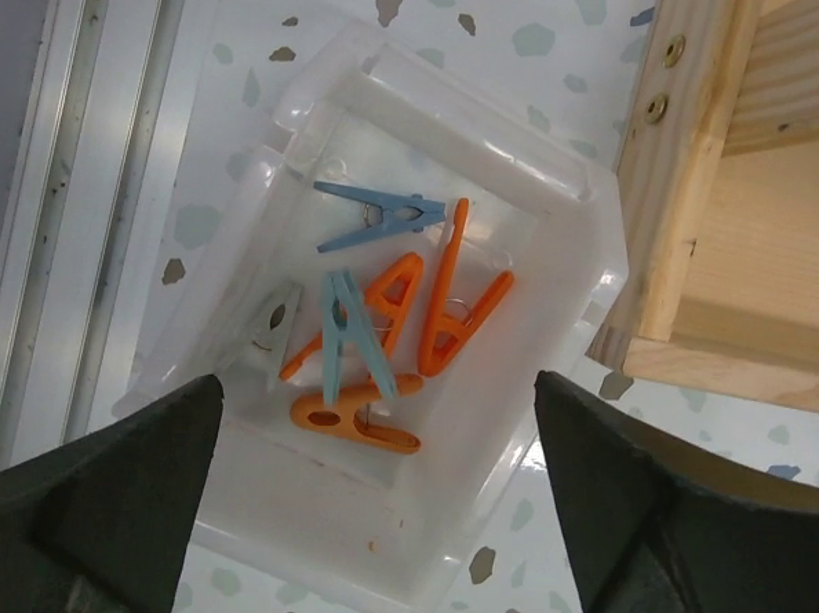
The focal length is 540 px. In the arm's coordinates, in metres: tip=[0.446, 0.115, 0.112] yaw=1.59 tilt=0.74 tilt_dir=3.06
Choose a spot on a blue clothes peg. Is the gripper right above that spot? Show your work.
Blue clothes peg: at (426, 211)
Going straight down, the gripper lands at: (370, 332)
Gap right in the image ≈ 0.024 m
Gap up in the image ≈ 0.051 m
Image right, in the arm's axes = (cos(yaw), sin(yaw)) = (cos(1.59), sin(1.59)) = (-0.019, 1.000)
Image up, in the arm's axes = (-sin(yaw), cos(yaw)) = (-1.000, -0.019)
Move = gap right × image right + gap up × image up = 0.024 × (-0.019, 1.000) + 0.051 × (-1.000, -0.019) = (-0.051, 0.023) m
Target = tip + move = (0.446, 0.115) + (-0.051, 0.023) = (0.395, 0.138) m
Distance to move = √((-0.051)² + 0.023²) = 0.056 m
Lined up (within 0.02 m)? 0.056 ≥ 0.02, so no
